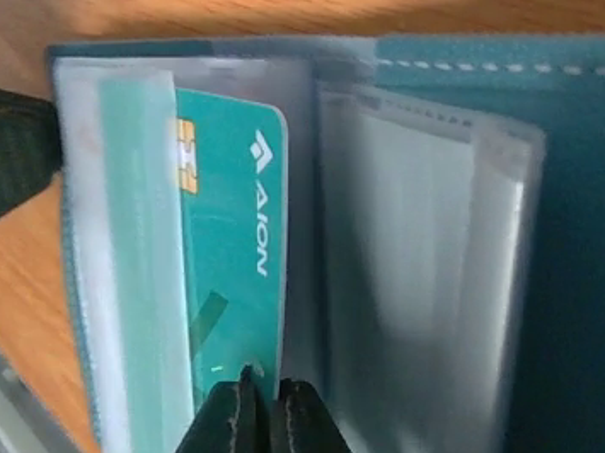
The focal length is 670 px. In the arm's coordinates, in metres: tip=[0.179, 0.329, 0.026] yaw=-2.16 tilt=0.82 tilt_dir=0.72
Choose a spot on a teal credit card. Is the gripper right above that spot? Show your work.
Teal credit card: at (232, 140)
Going straight down, the gripper lands at: (263, 416)
Offset right in the picture ≈ -0.008 m
Offset up in the picture ≈ 0.039 m
Picture right, in the arm's axes = (cos(yaw), sin(yaw)) = (cos(-2.16), sin(-2.16)) = (-0.556, -0.831)
Picture up, in the arm's axes = (-sin(yaw), cos(yaw)) = (0.831, -0.556)
Move = offset right * picture right + offset up * picture up = -0.008 * (-0.556, -0.831) + 0.039 * (0.831, -0.556) = (0.037, -0.015) m
New position = tip + move = (0.179, 0.329) + (0.037, -0.015) = (0.216, 0.314) m
Length of the move = sqrt(0.037^2 + (-0.015)^2) = 0.040 m
Lined up (within 0.02 m)? 0.040 >= 0.02, so no
